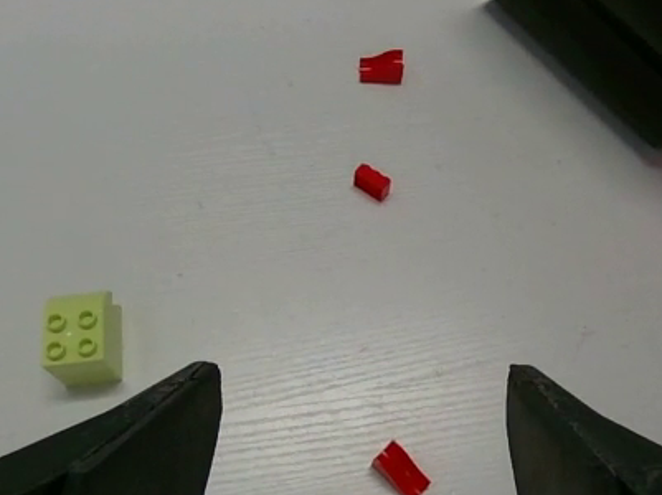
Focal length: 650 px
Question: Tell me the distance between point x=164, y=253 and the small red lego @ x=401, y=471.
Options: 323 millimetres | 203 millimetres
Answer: 203 millimetres

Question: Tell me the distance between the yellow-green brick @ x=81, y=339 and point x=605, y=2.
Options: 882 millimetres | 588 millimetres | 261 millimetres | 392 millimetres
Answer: 392 millimetres

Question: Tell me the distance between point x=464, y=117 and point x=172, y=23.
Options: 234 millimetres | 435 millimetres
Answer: 234 millimetres

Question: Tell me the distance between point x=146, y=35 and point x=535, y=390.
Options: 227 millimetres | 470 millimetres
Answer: 470 millimetres

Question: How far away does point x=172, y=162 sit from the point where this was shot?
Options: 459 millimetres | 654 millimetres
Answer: 459 millimetres

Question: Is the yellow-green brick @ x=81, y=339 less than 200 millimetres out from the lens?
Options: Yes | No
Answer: No

